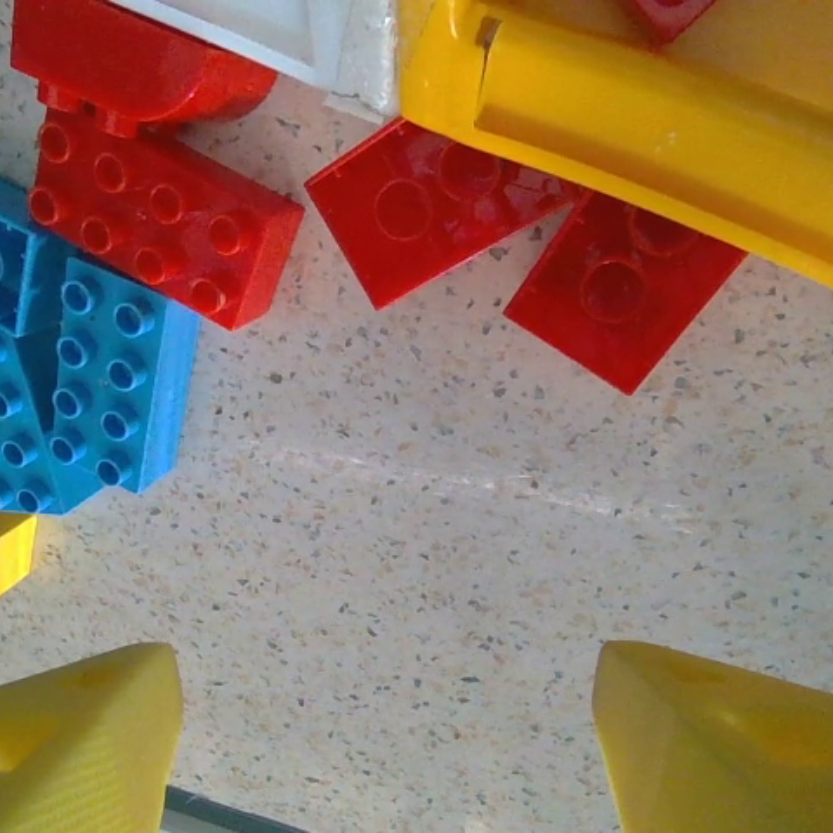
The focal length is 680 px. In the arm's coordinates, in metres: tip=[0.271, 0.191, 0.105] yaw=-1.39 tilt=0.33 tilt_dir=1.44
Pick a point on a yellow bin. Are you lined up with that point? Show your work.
Yellow bin: at (686, 122)
Spot straight below the gripper: (495, 432)
Offset right in the image ≈ 0.033 m
Offset up in the image ≈ 0.072 m
Image right, in the arm's axes = (cos(yaw), sin(yaw)) = (cos(-1.39), sin(-1.39)) = (0.180, -0.984)
Image up, in the arm's axes = (-sin(yaw), cos(yaw)) = (0.984, 0.180)
Move = offset right × image right + offset up × image up = 0.033 × (0.180, -0.984) + 0.072 × (0.984, 0.180) = (0.077, -0.020) m
Goal = tip + move = (0.271, 0.191) + (0.077, -0.020) = (0.348, 0.171) m
Length of the move = √(0.077² + (-0.020)²) = 0.080 m
Lined up (within 0.02 m)? 0.080 ≥ 0.02, so no
